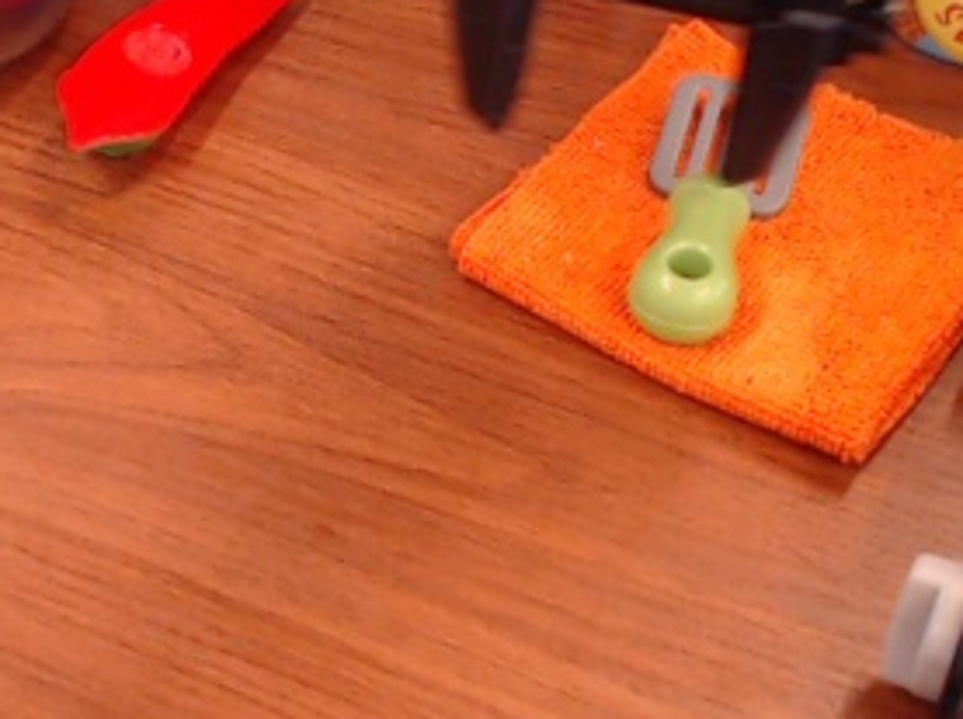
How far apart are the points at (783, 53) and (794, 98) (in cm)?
1.2
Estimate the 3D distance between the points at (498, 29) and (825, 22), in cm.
6.9
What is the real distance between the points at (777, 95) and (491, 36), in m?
0.062
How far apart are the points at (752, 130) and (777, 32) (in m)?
0.027
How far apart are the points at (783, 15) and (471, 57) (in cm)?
6.9
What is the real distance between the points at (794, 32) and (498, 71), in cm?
6.6
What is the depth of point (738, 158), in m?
0.460
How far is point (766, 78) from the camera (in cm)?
44.1
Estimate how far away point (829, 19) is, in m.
0.427
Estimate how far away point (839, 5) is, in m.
0.429
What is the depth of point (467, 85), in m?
0.472
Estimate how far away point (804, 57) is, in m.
0.434
